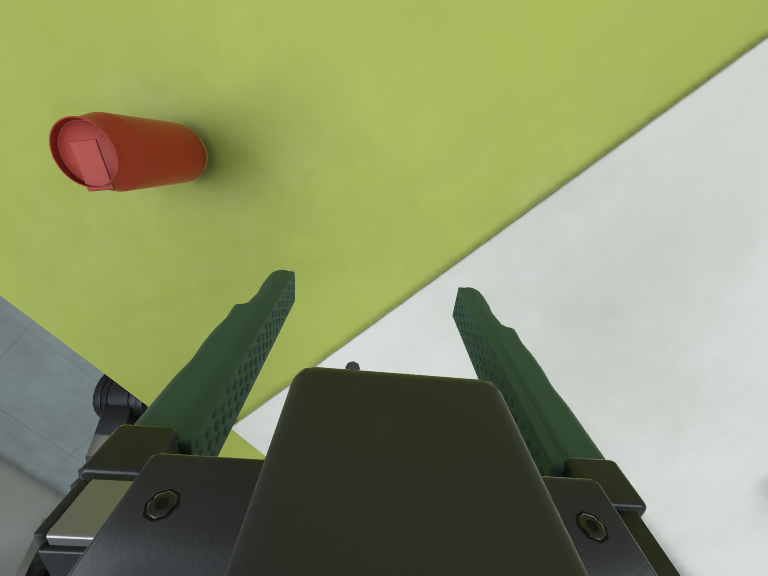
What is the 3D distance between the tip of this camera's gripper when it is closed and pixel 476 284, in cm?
13.6

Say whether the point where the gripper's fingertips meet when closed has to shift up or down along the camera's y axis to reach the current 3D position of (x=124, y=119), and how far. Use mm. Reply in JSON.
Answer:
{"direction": "up", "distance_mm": 92}

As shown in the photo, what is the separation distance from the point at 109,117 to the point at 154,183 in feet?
0.125

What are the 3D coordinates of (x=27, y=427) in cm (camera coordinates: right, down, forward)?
(-141.8, 55.5, 132.8)

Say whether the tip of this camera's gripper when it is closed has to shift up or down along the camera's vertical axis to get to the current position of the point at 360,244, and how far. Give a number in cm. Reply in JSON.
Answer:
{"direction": "up", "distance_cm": 3.8}

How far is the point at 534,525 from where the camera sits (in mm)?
32

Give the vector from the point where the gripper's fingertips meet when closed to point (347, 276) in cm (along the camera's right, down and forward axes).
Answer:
(-2.7, -1.3, 11.4)

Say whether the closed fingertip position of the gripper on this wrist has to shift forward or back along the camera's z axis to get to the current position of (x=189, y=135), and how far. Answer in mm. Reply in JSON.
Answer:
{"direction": "forward", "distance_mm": 55}

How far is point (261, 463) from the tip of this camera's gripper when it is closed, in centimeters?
11.5

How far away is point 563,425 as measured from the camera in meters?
0.087

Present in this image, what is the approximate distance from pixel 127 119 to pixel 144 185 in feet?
0.111

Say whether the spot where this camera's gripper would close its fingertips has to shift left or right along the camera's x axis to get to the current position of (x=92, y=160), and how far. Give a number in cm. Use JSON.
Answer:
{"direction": "left", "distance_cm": 14.3}

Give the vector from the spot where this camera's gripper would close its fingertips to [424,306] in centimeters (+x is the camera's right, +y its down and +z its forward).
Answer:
(3.9, 1.3, 11.7)

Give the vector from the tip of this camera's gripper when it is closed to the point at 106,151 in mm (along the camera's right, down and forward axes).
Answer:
(-135, -71, -1)

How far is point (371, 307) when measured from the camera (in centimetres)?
29.3

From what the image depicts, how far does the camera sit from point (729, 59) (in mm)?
220

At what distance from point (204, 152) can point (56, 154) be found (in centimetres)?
8.3

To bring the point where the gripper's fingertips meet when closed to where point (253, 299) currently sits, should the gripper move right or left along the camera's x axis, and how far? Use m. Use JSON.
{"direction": "left", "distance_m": 0.048}

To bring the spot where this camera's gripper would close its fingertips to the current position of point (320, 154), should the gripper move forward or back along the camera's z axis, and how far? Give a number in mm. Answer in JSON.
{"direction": "forward", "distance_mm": 78}

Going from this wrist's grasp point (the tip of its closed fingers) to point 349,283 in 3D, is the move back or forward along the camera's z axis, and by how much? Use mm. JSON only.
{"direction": "forward", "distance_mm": 116}
